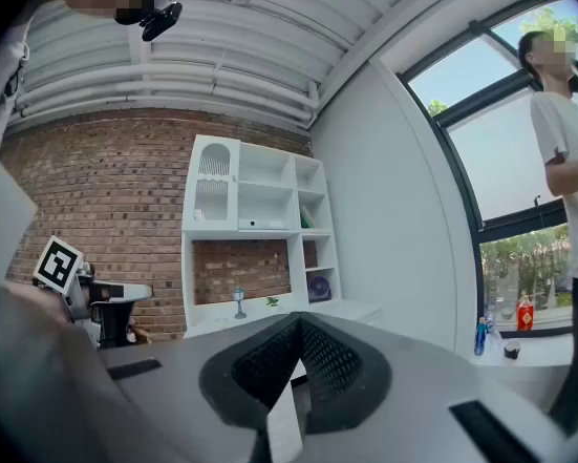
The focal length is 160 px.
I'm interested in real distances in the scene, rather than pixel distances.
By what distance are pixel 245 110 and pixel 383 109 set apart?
124.7cm

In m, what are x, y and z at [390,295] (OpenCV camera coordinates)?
(0.641, 0.404, 0.845)

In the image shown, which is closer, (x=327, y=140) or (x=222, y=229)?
(x=222, y=229)

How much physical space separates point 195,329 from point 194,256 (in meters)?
0.514

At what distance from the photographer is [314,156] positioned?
5.531 feet

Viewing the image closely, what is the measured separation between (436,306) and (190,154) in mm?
2024

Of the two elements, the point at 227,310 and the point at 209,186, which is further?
the point at 227,310

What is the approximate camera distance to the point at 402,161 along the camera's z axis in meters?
0.816

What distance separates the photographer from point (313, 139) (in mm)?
1720

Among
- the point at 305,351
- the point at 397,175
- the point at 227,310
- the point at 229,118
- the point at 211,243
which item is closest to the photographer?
the point at 305,351

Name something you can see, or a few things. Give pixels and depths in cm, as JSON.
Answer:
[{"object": "fan", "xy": [321, 288], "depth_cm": 105.9}]

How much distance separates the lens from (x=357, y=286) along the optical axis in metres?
1.087

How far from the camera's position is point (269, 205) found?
128.0 centimetres

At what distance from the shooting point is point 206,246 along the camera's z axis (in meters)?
1.092

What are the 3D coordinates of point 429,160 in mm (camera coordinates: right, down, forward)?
(785, -414, 665)

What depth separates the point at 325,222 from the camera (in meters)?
1.231

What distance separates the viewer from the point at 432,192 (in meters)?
0.662

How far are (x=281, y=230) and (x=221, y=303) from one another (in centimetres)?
64.3
